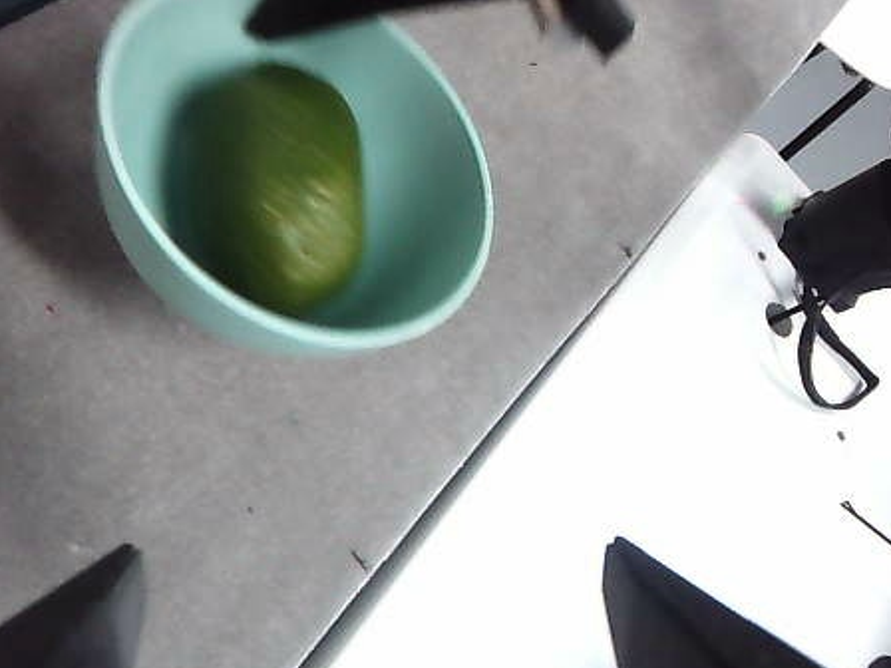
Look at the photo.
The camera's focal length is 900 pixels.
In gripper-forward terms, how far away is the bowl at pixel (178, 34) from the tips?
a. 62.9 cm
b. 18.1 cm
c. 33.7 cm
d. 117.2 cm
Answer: b
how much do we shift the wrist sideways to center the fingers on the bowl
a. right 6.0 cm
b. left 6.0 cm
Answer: b
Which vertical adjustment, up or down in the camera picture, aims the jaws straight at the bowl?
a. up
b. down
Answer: a
